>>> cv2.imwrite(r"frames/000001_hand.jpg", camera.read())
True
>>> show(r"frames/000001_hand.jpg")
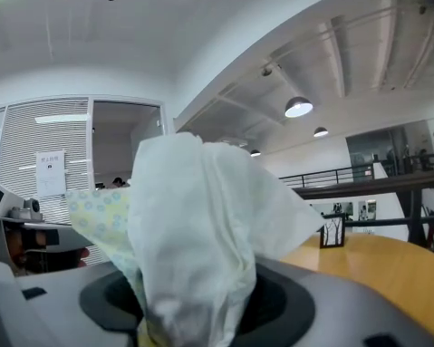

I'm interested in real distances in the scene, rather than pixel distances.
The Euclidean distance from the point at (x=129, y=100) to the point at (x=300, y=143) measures 5.38m.
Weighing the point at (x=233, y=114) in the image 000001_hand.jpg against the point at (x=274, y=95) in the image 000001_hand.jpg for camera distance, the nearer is the point at (x=274, y=95) in the image 000001_hand.jpg.
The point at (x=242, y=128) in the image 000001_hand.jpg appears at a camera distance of 5.34m.
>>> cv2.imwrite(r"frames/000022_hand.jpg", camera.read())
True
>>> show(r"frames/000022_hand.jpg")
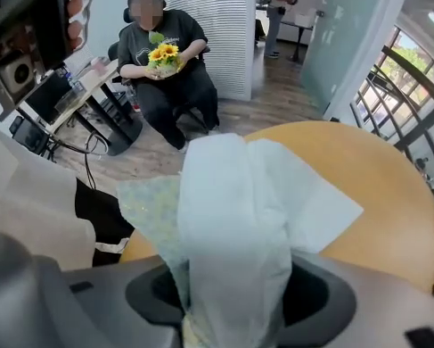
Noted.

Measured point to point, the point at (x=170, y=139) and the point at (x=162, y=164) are 0.31m apart.
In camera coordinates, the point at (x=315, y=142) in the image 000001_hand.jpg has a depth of 4.42m.
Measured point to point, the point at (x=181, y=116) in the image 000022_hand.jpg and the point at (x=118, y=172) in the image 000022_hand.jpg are 0.92m apart.
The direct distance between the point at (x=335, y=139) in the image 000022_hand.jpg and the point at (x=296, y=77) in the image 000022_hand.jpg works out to 2.08m.
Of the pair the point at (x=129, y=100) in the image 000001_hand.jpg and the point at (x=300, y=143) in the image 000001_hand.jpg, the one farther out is the point at (x=300, y=143) in the image 000001_hand.jpg.
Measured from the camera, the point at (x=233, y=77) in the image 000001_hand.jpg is 1.17m away.
